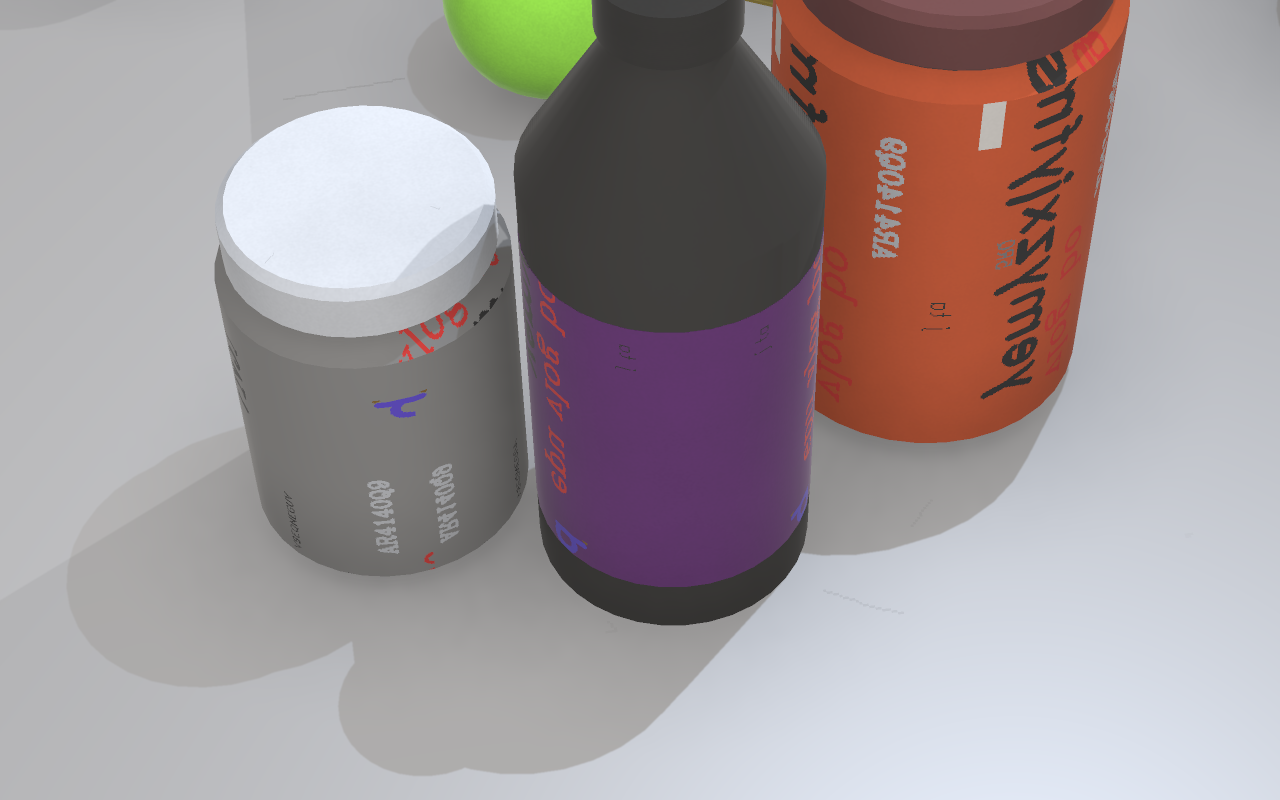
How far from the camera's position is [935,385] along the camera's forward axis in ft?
1.97

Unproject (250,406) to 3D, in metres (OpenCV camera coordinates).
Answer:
(-0.088, 0.001, 0.566)

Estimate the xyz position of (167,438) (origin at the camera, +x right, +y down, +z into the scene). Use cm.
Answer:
(-11.9, 1.0, 62.8)

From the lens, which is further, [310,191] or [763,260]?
[310,191]

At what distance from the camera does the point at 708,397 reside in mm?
528

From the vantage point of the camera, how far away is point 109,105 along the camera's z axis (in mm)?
712

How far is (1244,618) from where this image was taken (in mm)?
586

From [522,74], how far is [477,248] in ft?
0.52

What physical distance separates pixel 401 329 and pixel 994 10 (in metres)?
0.14

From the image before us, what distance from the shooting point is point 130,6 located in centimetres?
74.1

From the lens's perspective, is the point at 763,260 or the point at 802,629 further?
the point at 802,629

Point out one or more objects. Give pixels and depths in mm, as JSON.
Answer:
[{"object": "jar", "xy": [373, 338], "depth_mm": 536}]

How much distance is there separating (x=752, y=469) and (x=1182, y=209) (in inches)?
7.36

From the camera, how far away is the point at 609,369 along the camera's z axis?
524 millimetres

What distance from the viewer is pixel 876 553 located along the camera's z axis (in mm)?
600

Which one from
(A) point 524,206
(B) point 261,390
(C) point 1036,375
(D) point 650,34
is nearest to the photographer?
(D) point 650,34

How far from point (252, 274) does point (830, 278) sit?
0.456 feet

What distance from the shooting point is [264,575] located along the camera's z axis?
599 millimetres
